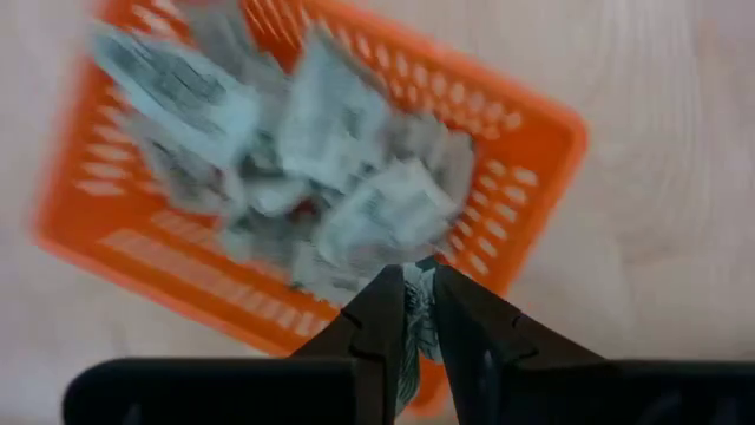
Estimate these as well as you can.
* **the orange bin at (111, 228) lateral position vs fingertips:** left by 11.2 centimeters
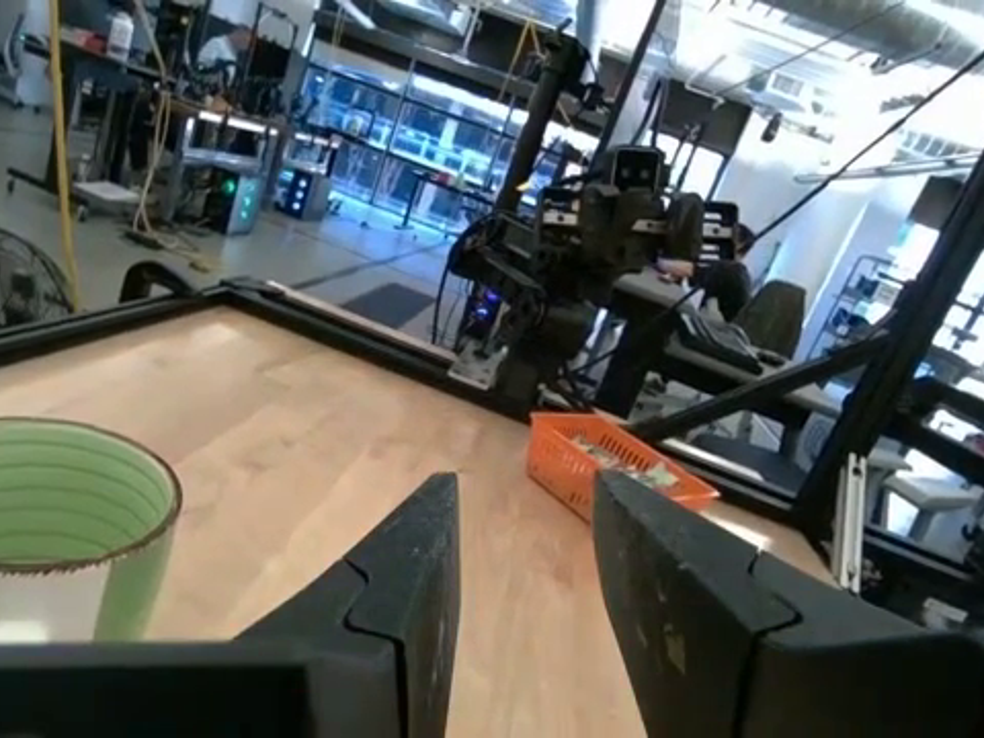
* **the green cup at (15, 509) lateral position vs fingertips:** left by 17.3 centimeters
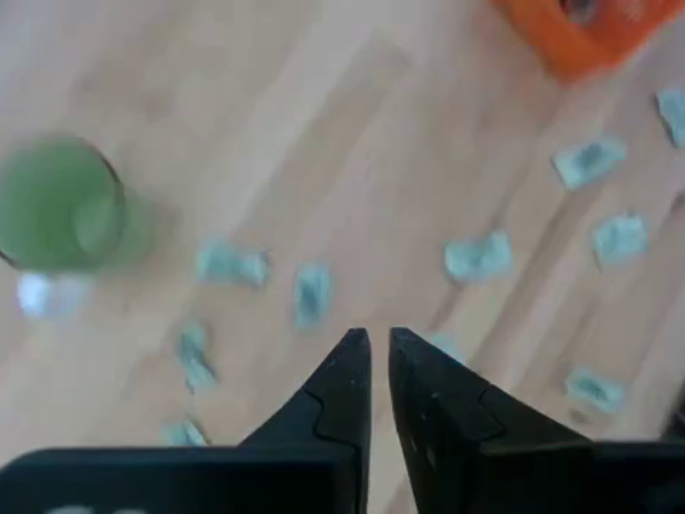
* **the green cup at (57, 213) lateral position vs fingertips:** left by 19.3 centimeters
